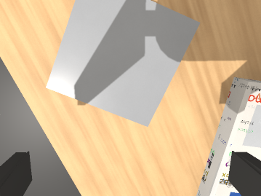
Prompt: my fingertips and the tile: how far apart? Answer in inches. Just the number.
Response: 3.2

